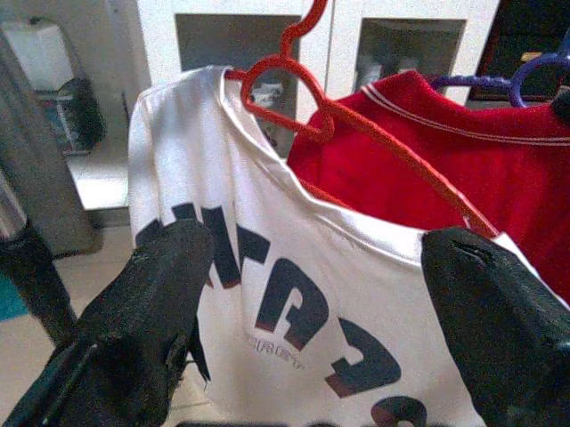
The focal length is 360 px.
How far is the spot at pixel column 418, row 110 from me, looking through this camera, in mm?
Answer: About 272 millimeters from the camera.
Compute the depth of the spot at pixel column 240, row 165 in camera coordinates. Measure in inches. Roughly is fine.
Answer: The spot at pixel column 240, row 165 sits about 10 inches away.
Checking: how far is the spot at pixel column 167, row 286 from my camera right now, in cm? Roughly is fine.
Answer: About 7 centimeters from the camera.
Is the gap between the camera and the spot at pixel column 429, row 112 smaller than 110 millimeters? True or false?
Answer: False
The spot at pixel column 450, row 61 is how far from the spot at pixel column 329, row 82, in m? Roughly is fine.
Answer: approx 0.29 meters
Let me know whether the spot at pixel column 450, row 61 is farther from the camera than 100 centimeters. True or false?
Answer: False
